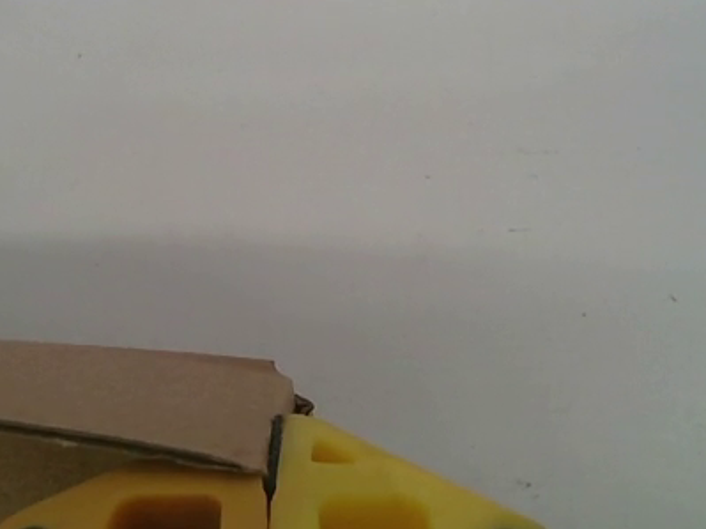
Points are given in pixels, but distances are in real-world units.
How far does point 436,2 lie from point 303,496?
256mm

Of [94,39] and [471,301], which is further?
[94,39]

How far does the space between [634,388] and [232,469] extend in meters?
0.164

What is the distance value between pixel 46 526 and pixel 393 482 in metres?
0.036

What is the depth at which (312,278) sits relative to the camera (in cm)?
22.9

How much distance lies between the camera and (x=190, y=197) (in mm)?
244

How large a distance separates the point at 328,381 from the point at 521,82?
13.8cm

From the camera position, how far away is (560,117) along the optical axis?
259 mm

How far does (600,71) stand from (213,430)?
0.764ft

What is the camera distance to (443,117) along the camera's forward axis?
26.0 cm

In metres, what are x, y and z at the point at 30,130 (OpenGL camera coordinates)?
(-0.129, 0.053, -0.260)

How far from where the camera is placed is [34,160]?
0.253 m

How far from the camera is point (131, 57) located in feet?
0.909

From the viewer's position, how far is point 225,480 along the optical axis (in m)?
0.076

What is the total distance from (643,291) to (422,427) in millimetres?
82

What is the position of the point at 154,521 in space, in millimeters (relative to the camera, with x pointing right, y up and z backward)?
(-21, -27, -74)

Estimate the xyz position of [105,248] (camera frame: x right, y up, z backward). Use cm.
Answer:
(-8.7, 0.5, -23.5)

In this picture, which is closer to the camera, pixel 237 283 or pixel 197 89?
pixel 237 283

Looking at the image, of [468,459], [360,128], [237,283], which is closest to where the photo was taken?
[468,459]

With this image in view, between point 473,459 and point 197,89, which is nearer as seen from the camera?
point 473,459

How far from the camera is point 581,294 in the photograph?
22.6 cm

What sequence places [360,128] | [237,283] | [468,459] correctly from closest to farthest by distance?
[468,459], [237,283], [360,128]

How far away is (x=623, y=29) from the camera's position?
0.914 ft
